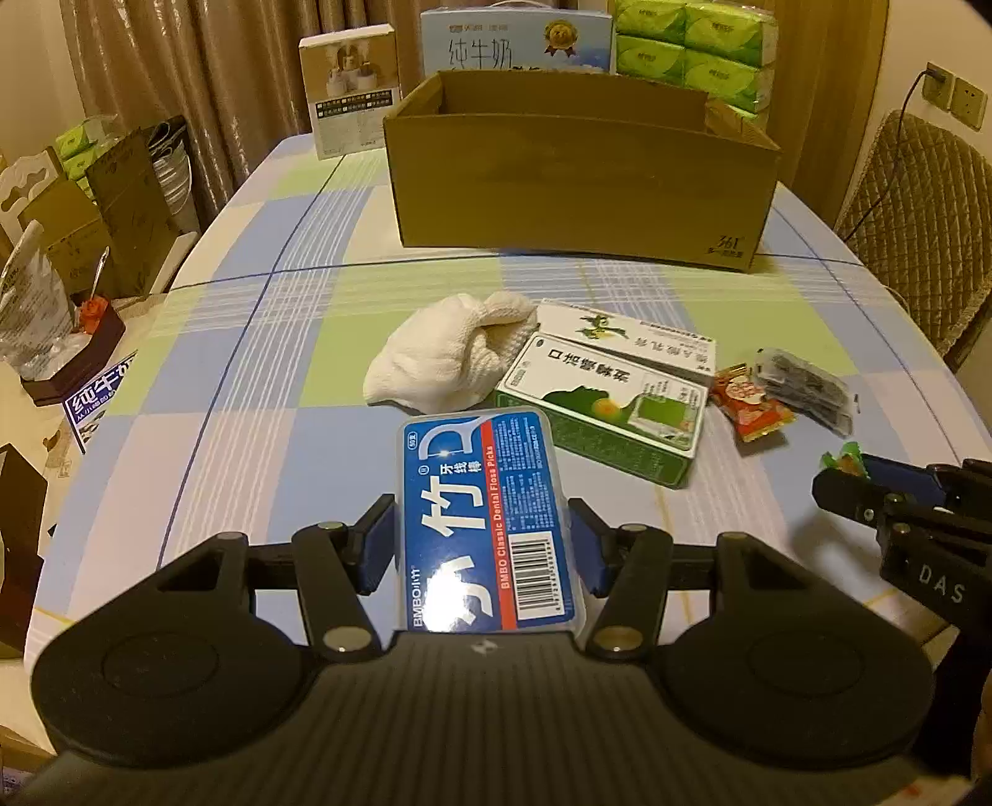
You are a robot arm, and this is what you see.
Should the robot plan a narrower path for the cardboard box at (539, 160) than for the green-and-white medicine box at (625, 415)?
no
Would you advise leaving a bigger empty area for the cardboard box at (539, 160) than for the green-and-white medicine box at (625, 415) on a desk?
yes
